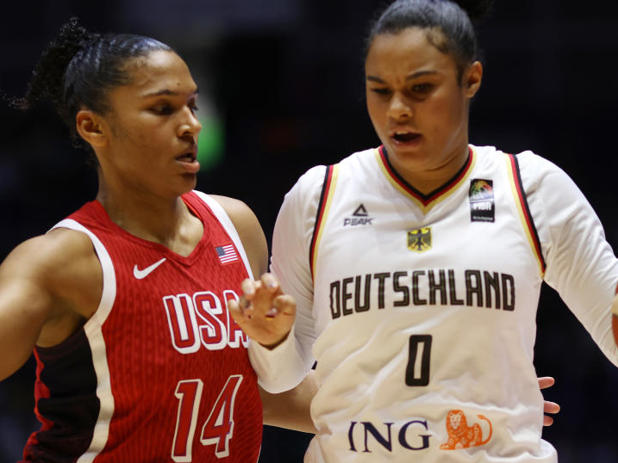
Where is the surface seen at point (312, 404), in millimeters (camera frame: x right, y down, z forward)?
(9, 453, 6536)

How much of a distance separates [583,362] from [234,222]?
513 inches

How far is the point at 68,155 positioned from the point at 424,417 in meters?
16.8

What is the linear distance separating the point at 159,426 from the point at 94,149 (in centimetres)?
93

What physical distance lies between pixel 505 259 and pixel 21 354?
1243mm

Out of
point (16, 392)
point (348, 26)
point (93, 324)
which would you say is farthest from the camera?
point (348, 26)

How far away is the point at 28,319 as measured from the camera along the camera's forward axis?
588 cm

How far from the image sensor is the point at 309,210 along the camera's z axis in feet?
21.7

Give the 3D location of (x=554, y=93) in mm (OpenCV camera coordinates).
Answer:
(2558, -1440, 25988)

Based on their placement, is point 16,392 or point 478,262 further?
point 16,392

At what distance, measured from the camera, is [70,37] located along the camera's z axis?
6822 mm

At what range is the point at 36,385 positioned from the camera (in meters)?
6.44

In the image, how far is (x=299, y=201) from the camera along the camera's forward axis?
6663mm

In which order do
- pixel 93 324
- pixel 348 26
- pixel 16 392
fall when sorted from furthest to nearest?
pixel 348 26
pixel 16 392
pixel 93 324

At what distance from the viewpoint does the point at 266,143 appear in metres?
24.1

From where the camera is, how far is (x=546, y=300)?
20833 mm

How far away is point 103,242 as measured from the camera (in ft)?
20.7

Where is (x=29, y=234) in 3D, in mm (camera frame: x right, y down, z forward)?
(-2421, 26, 21669)

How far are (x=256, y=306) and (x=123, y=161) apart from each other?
749 mm

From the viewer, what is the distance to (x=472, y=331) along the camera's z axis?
6.16m

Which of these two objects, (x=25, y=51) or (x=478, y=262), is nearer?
(x=478, y=262)

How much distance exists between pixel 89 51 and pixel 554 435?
12919mm

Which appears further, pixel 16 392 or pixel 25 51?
pixel 25 51
